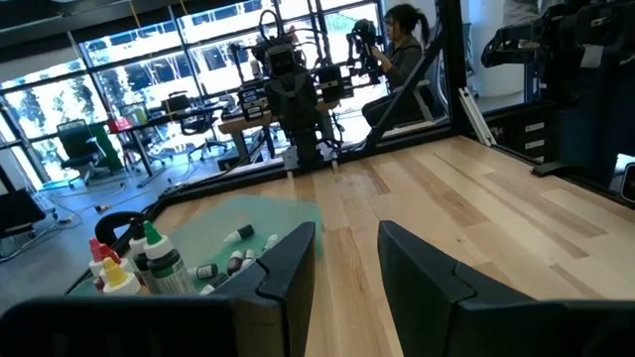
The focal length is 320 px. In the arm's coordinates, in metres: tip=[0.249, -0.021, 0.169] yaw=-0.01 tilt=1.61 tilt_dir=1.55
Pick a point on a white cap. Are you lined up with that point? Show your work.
White cap: at (157, 251)
Going straight down, the gripper lands: below the picture
Gap right in the picture: about -0.211 m
Gap up in the picture: about 0.208 m
Picture right, in the arm's axes = (cos(yaw), sin(yaw)) = (cos(-0.01), sin(-0.01)) = (1.000, -0.010)
Picture up, in the arm's axes = (-sin(yaw), cos(yaw)) = (0.010, 1.000)
Move = gap right * picture right + gap up * picture up = -0.211 * (1.000, -0.010) + 0.208 * (0.010, 1.000) = (-0.209, 0.210) m
Goal = tip + move = (0.249, -0.021) + (-0.209, 0.210) = (0.040, 0.189) m
Distance to move = sqrt((-0.209)^2 + 0.210^2) = 0.296 m
Lined up (within 0.02 m)? 0.296 >= 0.02, so no
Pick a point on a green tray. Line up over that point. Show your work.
Green tray: at (274, 216)
Going straight down, the gripper lands: below the picture
Gap right in the picture: about -0.111 m
Gap up in the picture: about 0.349 m
Picture right, in the arm's axes = (cos(yaw), sin(yaw)) = (cos(-0.01), sin(-0.01)) = (1.000, -0.010)
Picture up, in the arm's axes = (-sin(yaw), cos(yaw)) = (0.010, 1.000)
Move = gap right * picture right + gap up * picture up = -0.111 * (1.000, -0.010) + 0.349 * (0.010, 1.000) = (-0.108, 0.350) m
Goal = tip + move = (0.249, -0.021) + (-0.108, 0.350) = (0.141, 0.329) m
Distance to move = sqrt((-0.108)^2 + 0.350^2) = 0.366 m
Lined up to begin with (within 0.02 m)? 0.366 >= 0.02, so no
